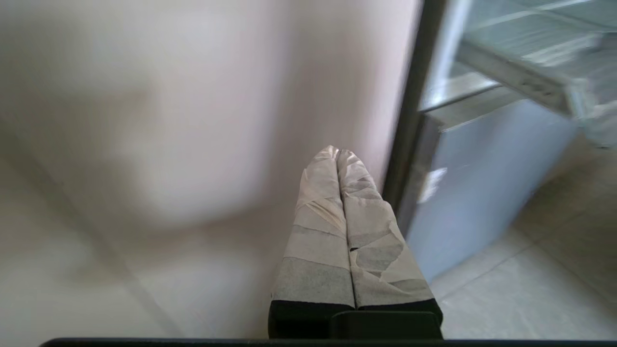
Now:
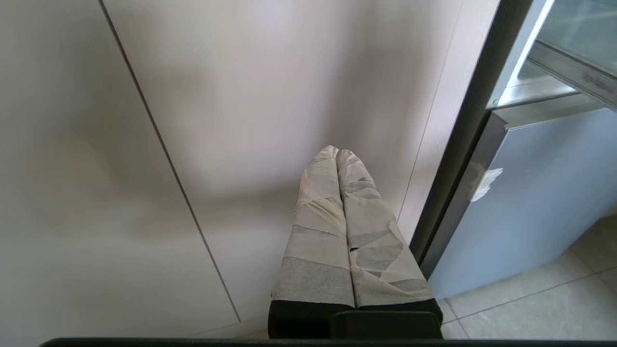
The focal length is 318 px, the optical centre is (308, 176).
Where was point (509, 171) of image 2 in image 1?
[451, 169]
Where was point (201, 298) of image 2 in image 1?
out of view
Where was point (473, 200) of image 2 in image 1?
[422, 201]
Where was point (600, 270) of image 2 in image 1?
[537, 237]
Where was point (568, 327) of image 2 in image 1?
[519, 297]
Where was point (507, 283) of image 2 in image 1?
[463, 266]
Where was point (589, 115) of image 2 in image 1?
[511, 107]
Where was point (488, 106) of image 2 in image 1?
[419, 109]
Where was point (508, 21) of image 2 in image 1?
[426, 25]
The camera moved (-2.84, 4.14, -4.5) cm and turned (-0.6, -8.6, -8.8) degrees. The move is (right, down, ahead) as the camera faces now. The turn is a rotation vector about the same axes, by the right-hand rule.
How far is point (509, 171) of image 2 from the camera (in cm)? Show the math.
Same point in image 1: (451, 169)
Lens distortion: small
With the camera's turn undone = (451, 169) rotated by (0.6, 8.6, 8.8) degrees = (512, 193)
Shift in y = 193 − 171 = 22 px
Pixels from centre = 193 − 176 = 17 px
Depth = (focal length × move down − pixels from centre × move ahead) ÷ shift = (318 × 4.14 − 17 × (-4.5)) ÷ 22 = (1316.52 − (-76.5)) ÷ 22 = 1393.02 ÷ 22 = 63.3 cm
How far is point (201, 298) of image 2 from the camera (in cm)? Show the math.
Same point in image 1: out of view, so can't triangulate
Estimated depth ≈ 80.5 cm
